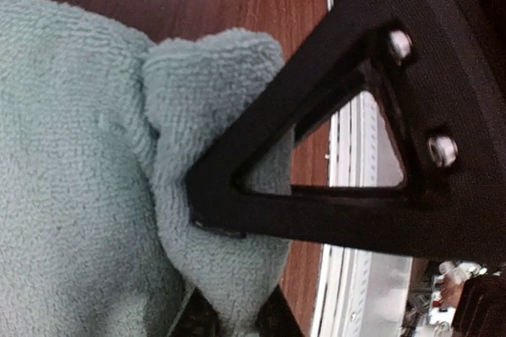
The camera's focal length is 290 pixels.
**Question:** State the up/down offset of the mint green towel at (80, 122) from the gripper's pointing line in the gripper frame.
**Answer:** I'd say 6.0 cm up.

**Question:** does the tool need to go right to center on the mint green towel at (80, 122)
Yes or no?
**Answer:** no

